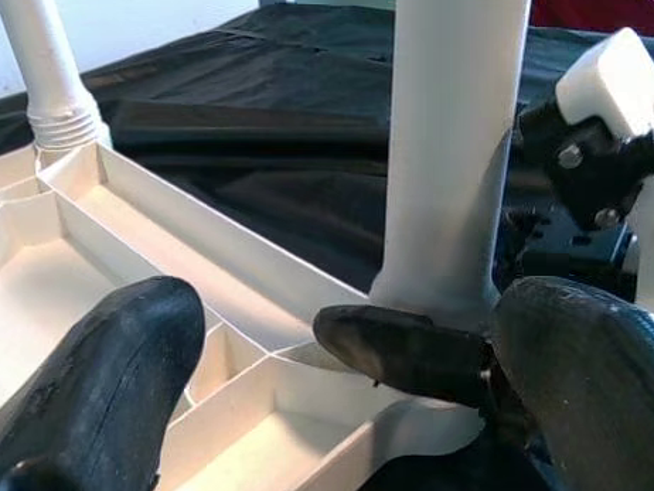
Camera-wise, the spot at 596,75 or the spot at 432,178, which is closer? spot at 596,75
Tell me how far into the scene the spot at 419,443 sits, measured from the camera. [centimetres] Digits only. 20.5
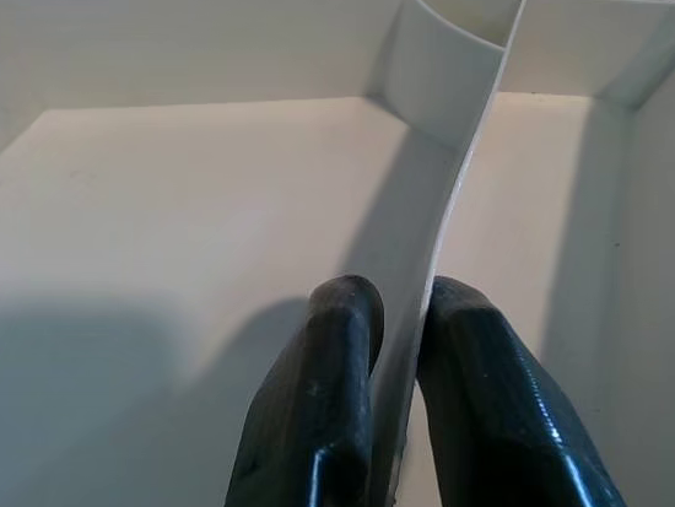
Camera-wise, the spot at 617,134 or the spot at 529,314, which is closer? spot at 529,314
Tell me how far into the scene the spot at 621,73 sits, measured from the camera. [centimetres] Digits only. 17.9
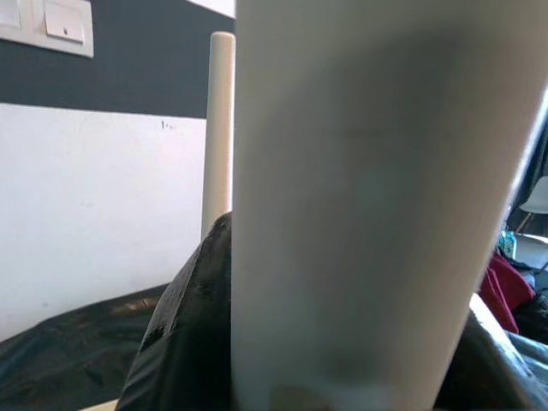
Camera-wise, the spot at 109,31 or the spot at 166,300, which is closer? spot at 166,300
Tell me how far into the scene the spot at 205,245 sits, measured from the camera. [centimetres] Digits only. 7.6
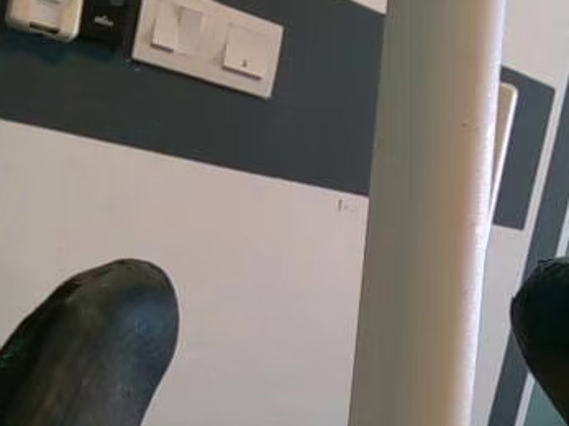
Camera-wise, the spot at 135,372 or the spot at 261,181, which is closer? spot at 135,372
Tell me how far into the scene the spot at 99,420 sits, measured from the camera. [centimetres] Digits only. 7.0
